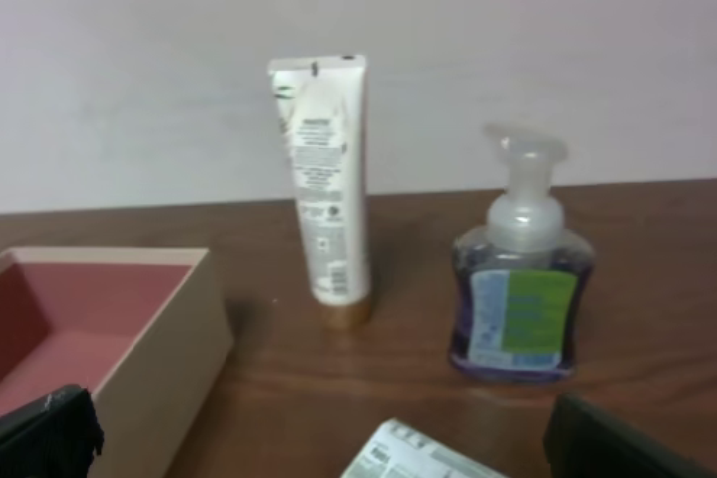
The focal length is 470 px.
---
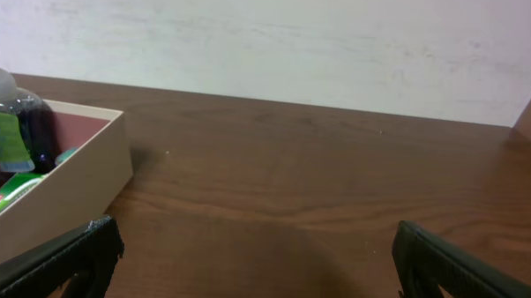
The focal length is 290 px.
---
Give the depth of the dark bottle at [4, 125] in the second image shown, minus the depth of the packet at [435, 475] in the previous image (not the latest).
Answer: 58 mm.
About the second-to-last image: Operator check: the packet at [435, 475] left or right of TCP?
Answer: Right.
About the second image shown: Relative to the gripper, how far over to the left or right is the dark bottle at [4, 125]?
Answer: Left: 262 mm.
